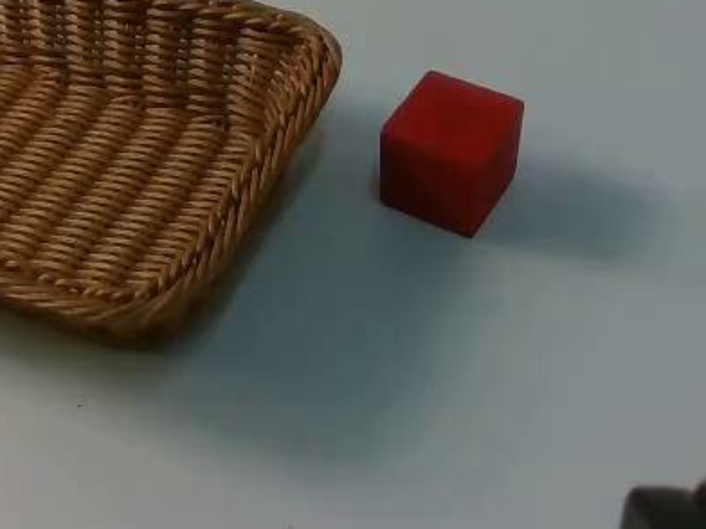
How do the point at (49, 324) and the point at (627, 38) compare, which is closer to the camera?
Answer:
point at (49, 324)
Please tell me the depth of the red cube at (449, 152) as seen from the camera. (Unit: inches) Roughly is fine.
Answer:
19
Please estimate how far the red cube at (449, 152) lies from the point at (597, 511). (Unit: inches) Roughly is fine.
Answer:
6
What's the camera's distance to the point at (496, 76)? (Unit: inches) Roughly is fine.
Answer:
23
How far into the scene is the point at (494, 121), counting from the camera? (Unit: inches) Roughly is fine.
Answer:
20
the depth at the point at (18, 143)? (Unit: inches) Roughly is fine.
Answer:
22
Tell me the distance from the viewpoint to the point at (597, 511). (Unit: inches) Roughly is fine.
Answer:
17
